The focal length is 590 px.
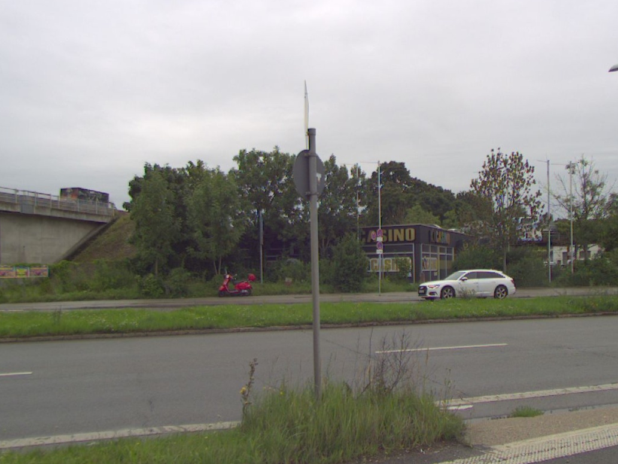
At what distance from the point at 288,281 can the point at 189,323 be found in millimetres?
20382

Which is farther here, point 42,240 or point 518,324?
point 42,240

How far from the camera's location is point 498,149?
130 feet

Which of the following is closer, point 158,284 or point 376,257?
point 158,284

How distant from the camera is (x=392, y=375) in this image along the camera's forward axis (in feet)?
17.6

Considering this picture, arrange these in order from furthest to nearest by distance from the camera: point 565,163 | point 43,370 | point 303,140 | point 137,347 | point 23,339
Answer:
point 565,163 > point 23,339 > point 137,347 > point 43,370 > point 303,140

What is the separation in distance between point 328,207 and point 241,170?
6.45m

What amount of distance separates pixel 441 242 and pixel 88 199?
122ft

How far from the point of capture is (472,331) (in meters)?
12.6

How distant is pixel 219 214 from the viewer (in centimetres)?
3253

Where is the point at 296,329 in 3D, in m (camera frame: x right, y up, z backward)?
(-0.30, -2.13, -13.28)

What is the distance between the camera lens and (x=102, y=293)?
30418 millimetres

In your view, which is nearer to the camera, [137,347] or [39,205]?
[137,347]

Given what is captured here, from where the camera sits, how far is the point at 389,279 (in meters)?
36.3

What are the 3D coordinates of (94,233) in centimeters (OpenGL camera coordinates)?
(-1975, -14, -5424)

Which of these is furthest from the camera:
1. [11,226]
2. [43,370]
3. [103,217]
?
[103,217]

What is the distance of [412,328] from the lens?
13384 millimetres

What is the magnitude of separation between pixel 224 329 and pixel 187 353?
3.30 m

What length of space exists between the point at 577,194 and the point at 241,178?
23410 mm

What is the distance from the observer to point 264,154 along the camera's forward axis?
134ft

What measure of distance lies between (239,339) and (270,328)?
191 cm

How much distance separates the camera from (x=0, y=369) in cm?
891

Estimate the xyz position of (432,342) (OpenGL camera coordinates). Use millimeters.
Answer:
(2419, -2082, -11406)
